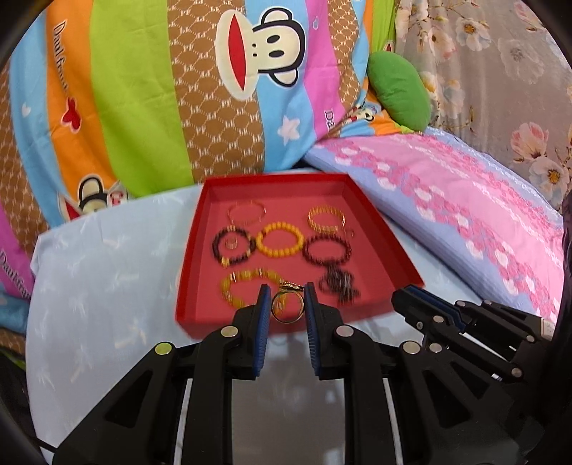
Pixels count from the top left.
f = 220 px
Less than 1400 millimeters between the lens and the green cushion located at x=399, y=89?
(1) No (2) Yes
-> 2
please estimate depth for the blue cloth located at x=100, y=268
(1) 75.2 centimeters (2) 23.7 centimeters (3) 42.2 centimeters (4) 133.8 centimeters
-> 2
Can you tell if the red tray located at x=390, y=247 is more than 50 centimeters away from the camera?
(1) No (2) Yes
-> 1
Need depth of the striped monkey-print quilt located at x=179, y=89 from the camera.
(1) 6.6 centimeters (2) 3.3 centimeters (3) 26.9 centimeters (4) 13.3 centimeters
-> 3
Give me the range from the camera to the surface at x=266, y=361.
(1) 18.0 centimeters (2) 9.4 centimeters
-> 1
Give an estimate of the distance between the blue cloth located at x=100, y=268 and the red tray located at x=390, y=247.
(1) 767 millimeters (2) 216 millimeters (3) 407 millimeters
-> 3
